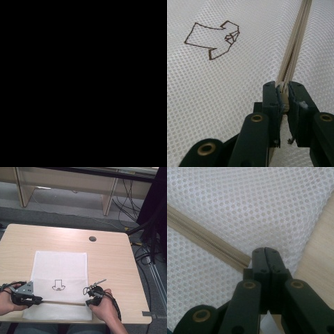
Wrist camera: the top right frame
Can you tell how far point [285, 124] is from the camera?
0.121 m
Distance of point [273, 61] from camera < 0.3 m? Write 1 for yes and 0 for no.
1
